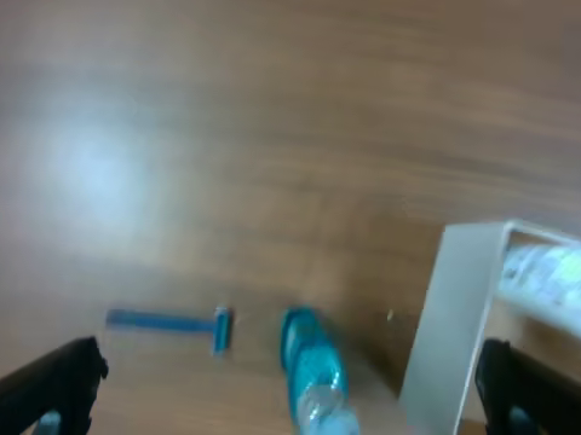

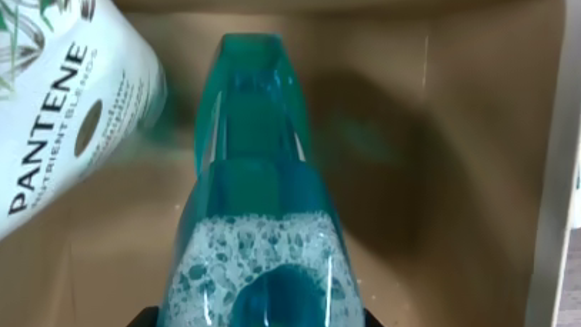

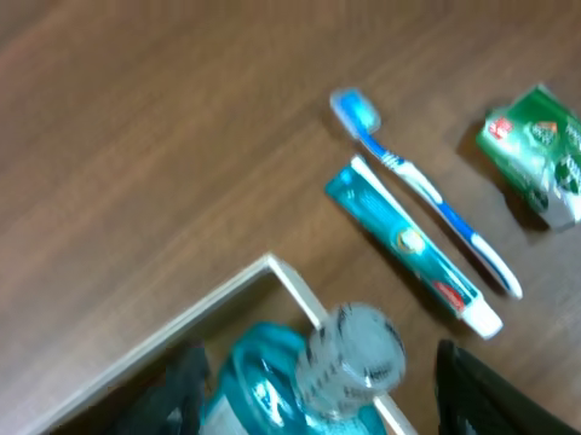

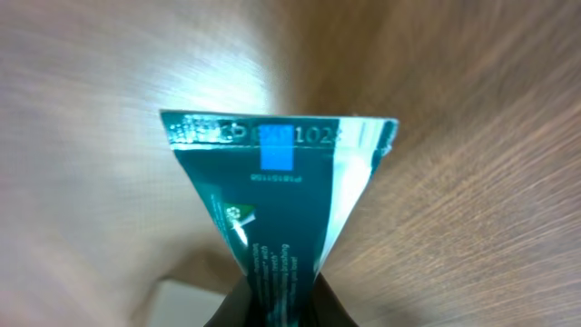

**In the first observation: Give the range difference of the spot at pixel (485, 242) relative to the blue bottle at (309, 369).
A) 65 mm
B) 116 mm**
A

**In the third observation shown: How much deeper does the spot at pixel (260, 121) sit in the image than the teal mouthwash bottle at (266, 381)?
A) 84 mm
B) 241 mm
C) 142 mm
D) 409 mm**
C

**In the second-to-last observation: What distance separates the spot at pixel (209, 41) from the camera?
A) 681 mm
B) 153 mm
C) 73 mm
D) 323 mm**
D

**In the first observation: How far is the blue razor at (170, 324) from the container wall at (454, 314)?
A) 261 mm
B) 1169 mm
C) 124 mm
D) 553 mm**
A

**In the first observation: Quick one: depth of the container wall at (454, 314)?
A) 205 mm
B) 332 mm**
B

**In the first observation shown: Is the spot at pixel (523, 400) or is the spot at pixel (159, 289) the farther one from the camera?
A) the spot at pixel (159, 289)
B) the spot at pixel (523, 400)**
A

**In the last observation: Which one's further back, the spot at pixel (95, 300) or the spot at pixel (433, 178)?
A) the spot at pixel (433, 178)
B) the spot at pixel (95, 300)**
B

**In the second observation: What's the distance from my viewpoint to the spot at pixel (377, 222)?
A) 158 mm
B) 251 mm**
B

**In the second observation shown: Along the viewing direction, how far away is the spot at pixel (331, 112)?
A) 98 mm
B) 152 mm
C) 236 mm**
C

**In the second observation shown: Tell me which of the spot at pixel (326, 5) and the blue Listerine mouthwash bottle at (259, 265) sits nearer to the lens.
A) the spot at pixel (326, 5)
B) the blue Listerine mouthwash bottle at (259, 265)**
B

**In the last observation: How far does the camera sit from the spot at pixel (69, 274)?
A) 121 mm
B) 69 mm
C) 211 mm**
C

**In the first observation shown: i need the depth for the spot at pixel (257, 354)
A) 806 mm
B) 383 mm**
B

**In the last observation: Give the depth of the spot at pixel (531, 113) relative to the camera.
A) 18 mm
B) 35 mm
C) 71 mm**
C

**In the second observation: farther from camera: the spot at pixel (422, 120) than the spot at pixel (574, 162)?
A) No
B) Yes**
B

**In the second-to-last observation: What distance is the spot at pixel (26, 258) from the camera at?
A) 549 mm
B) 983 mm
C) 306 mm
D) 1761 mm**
C

